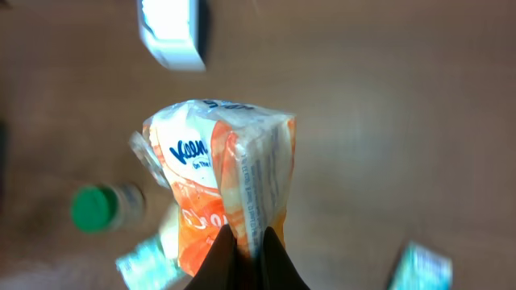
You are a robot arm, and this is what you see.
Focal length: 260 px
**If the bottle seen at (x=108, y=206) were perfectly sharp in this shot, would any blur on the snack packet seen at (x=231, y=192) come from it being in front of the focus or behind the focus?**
in front of the focus

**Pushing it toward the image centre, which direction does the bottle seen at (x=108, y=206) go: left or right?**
right

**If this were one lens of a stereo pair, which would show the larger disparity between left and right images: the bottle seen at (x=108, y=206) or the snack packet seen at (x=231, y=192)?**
the snack packet

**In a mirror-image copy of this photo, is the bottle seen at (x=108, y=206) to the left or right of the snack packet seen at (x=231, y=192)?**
right

